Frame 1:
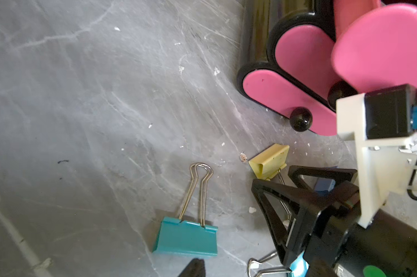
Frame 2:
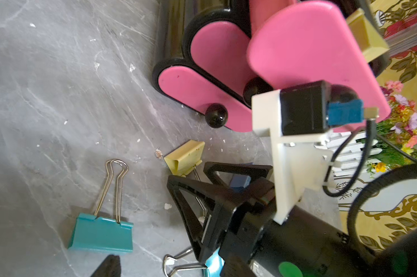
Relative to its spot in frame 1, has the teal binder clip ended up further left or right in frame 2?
left
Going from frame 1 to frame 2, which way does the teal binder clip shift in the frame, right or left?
left
